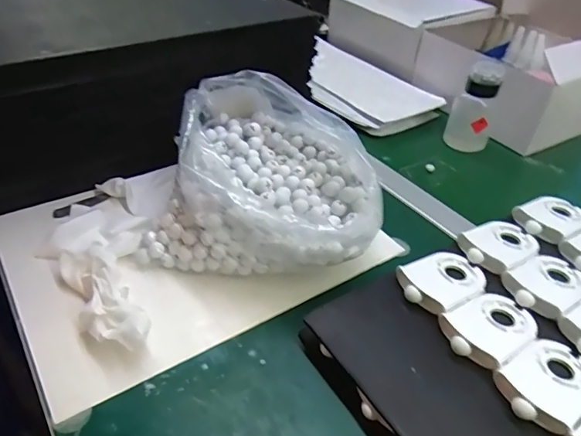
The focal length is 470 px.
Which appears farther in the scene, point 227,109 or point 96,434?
point 227,109

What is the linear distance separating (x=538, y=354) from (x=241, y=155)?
342 millimetres

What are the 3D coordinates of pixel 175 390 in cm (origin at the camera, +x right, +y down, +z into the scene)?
(-9.4, 14.1, 37.2)

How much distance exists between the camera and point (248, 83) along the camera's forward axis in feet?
1.757

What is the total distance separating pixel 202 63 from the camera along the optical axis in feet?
1.818

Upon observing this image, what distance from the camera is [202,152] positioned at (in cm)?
47.9

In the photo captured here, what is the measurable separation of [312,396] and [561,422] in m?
0.180

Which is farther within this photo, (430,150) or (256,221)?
(430,150)

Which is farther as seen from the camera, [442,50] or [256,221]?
[442,50]

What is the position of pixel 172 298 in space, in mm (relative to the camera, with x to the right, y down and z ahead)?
(-111, 75, 431)

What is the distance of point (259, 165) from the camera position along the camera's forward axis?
512 millimetres

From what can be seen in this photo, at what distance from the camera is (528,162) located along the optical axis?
70.8cm

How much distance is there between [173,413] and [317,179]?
27.5 centimetres

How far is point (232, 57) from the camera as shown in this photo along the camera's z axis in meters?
0.574

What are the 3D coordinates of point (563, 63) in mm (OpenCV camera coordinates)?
(378, -213, 671)

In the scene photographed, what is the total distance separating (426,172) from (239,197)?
350 mm

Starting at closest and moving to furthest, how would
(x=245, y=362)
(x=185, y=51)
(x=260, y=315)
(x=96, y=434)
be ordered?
(x=96, y=434), (x=245, y=362), (x=260, y=315), (x=185, y=51)

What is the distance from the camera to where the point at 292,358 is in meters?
0.408

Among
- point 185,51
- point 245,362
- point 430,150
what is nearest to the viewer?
point 245,362

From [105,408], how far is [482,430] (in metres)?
0.286

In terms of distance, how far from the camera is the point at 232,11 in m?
0.677

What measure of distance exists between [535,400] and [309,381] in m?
0.171

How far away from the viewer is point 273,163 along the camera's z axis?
20.48 inches
